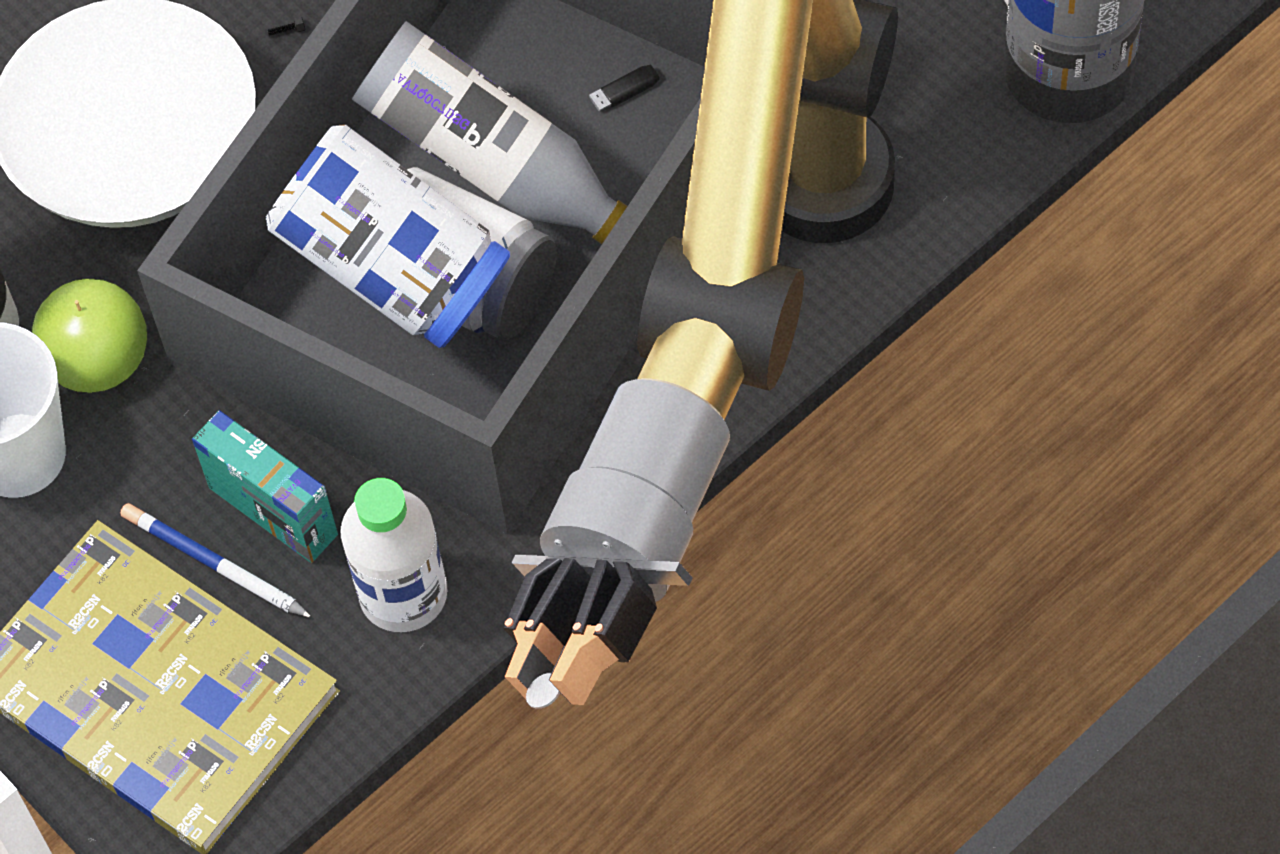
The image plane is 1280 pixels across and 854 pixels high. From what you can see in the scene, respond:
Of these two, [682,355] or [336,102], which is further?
[336,102]

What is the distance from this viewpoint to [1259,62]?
3.21 metres

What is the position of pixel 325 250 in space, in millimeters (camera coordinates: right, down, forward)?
(-194, -109, 2163)

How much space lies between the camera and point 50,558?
224.2 centimetres

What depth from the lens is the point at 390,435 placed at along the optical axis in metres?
2.20

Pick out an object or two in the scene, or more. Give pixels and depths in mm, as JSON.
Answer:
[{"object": "bottle", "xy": [394, 557], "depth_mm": 2123}, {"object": "plug", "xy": [625, 87], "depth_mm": 2373}]

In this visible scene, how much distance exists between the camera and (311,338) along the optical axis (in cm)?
217.0

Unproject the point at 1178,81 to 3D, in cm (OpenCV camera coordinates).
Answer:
(36.4, -23.4, 237.9)

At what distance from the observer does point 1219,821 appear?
7.121ft

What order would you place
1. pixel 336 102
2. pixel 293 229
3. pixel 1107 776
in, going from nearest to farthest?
pixel 1107 776, pixel 293 229, pixel 336 102

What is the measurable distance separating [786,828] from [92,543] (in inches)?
33.36

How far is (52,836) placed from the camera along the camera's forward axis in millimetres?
2915

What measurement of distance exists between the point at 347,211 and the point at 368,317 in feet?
0.56

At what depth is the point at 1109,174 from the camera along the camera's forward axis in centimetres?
316.4

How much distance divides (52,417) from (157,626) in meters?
0.15

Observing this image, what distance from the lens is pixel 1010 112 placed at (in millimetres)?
2363

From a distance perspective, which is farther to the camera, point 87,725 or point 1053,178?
point 1053,178

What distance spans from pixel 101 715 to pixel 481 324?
0.35 metres
